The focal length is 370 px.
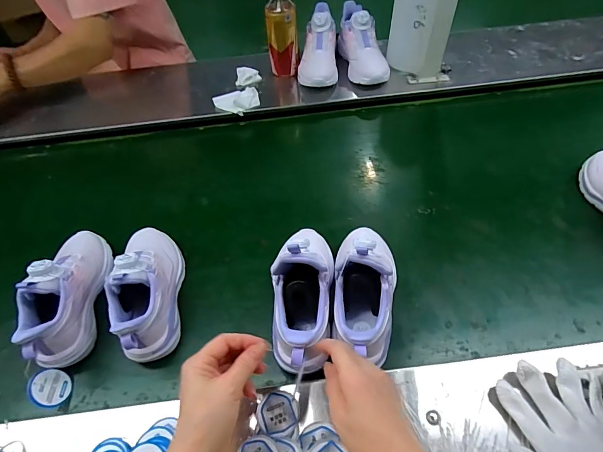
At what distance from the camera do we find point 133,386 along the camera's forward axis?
18.40 inches

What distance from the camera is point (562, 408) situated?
0.387 m

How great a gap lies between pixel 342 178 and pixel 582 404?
453 millimetres

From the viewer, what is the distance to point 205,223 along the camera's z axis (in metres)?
0.624

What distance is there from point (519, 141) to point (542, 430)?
0.522 meters

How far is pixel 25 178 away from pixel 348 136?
24.84 inches

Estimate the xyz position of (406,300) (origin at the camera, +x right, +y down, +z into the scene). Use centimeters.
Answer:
(14.9, 10.6, 52.0)

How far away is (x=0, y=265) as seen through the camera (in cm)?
61.5

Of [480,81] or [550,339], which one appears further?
[480,81]

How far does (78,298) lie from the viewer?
48.5cm

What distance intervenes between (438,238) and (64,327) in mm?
540

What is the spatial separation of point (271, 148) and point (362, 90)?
0.820 ft

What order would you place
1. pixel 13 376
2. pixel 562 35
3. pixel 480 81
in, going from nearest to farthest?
pixel 13 376
pixel 480 81
pixel 562 35

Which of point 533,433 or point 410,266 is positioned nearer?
point 533,433

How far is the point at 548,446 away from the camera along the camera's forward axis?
374mm

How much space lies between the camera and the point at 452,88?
0.802 meters

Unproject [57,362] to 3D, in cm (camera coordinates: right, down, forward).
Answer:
(-30.9, 17.3, 46.4)

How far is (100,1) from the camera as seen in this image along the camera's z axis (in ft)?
2.415

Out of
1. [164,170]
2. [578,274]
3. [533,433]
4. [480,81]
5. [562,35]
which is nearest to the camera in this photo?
[533,433]

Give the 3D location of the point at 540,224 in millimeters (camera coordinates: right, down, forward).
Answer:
(382, -3, 587)

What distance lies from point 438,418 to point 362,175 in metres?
0.410

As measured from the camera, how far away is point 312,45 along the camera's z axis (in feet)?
2.589
